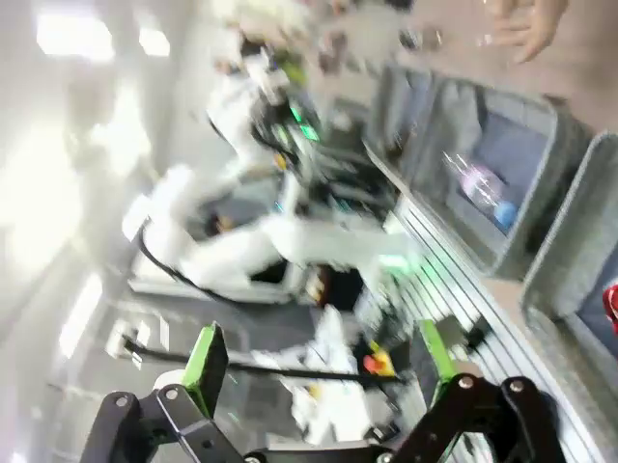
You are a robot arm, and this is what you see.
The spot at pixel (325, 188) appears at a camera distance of 2.5 metres.
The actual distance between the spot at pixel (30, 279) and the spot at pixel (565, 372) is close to 2.6 metres.
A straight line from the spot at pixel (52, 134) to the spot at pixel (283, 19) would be 3.9 metres long.
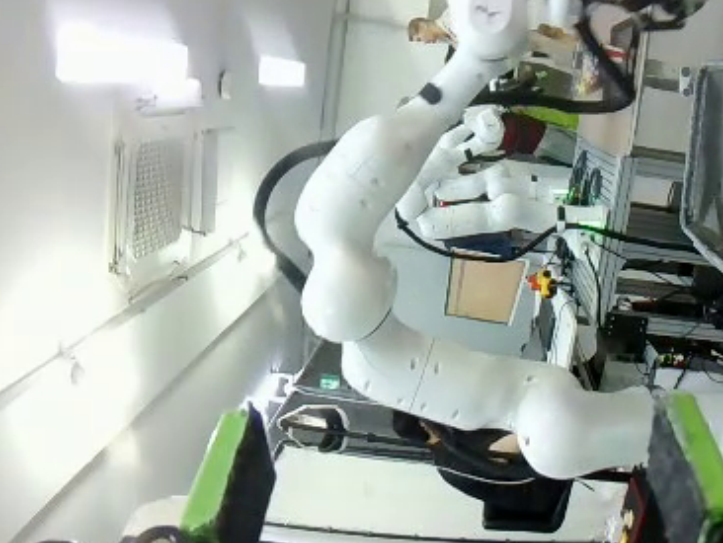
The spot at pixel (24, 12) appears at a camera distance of 2.0 metres.
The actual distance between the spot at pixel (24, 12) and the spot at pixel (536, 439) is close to 2.0 metres.
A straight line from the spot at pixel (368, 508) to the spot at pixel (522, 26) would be 3.3 metres long.
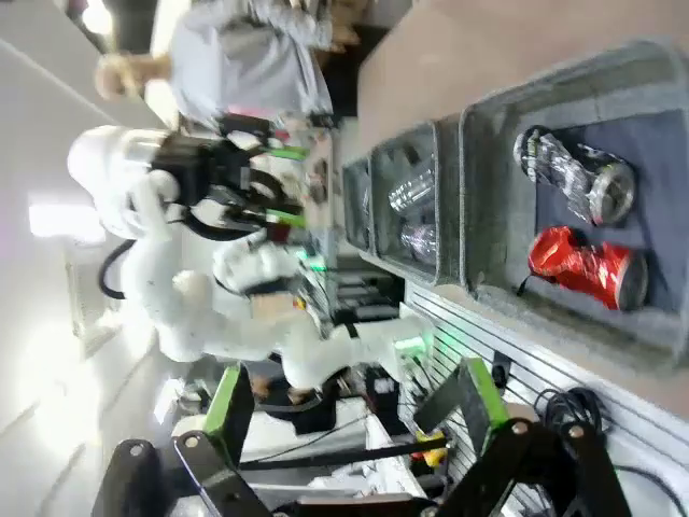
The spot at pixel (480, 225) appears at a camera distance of 0.4 metres.
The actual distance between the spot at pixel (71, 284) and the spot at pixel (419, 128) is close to 2.7 metres.
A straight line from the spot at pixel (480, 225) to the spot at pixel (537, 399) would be 0.4 metres long.
